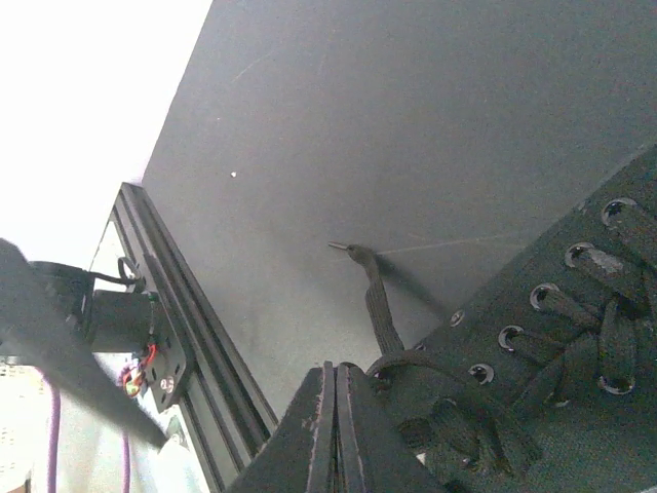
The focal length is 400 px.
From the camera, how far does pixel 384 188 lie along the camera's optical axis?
0.24 meters

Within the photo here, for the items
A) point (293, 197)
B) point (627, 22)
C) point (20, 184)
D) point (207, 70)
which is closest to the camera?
point (627, 22)

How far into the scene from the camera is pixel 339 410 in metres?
0.07

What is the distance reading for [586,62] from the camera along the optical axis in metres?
0.17

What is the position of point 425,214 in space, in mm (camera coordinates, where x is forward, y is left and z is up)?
(219, -55, 18)

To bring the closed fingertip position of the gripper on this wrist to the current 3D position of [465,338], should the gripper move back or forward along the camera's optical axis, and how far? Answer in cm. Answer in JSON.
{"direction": "forward", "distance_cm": 4.8}

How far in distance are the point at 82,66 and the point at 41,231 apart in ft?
0.90

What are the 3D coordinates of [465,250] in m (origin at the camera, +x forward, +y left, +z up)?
(0.198, -0.070, -0.001)

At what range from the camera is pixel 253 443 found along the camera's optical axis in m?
0.29

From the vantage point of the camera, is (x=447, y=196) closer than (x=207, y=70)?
Yes

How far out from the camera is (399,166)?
0.24 metres

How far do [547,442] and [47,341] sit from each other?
0.508 ft

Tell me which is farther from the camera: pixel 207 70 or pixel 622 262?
pixel 207 70

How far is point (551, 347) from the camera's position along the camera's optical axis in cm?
11.8

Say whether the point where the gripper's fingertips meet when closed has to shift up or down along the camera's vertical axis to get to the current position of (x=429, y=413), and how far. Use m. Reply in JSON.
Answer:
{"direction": "down", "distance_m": 0.023}

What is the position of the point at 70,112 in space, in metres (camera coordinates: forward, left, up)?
(0.548, 0.351, 0.187)

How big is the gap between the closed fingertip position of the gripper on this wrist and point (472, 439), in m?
0.05

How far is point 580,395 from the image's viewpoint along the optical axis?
11.8cm

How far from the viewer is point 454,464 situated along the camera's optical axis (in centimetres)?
12.3

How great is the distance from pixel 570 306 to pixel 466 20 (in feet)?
0.59

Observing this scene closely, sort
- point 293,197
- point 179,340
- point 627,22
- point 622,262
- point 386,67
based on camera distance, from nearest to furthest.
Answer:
point 622,262 → point 627,22 → point 386,67 → point 293,197 → point 179,340

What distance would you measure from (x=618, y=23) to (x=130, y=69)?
0.56 m

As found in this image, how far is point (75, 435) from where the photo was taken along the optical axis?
575 millimetres

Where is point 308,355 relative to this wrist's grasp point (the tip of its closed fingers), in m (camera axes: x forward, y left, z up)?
(0.169, 0.013, -0.038)

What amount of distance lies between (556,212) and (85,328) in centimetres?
38.0

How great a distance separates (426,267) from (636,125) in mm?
106

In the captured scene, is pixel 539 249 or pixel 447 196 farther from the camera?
pixel 447 196
